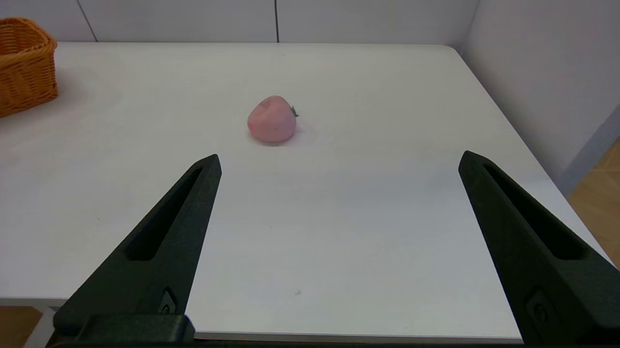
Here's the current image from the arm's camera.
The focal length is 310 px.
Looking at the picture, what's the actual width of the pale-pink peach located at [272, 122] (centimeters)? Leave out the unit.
6.2
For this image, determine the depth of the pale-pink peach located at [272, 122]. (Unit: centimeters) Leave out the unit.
40.5
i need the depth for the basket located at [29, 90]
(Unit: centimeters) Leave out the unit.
46.3
